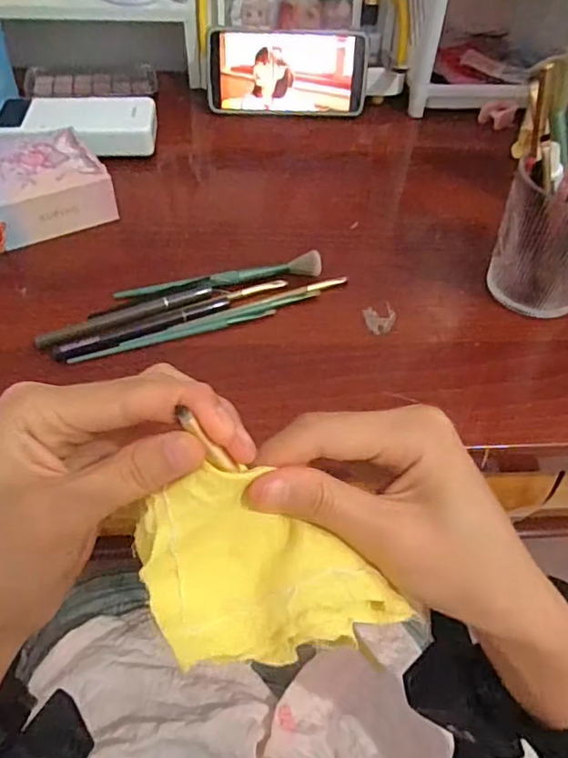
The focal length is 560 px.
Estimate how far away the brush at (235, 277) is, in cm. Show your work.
Edges: (116, 293), (321, 269)
Real span across the line of sight ≈ 15.8 cm
Span in the image = √((321 − 116)² + (293 − 269)²) = 206 px
Depth = focal length × real span / span in the image = 560 × 15.8 / 206 = 43.0 cm
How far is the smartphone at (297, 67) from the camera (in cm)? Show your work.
Edges: (207, 70), (367, 74)
Real span across the line of sight ≈ 16.8 cm
Span in the image = √((367 − 207)² + (74 − 70)²) = 160 px
Depth = focal length × real span / span in the image = 560 × 16.8 / 160 = 58.8 cm
